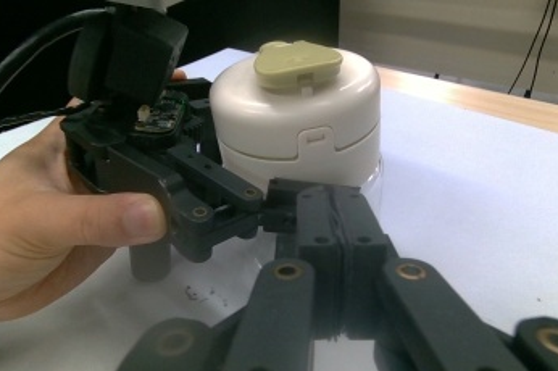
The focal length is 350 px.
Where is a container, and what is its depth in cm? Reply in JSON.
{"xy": [295, 113], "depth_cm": 13.4}
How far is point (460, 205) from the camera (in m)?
0.245
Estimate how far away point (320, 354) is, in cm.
17.5
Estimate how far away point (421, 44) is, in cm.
140.5
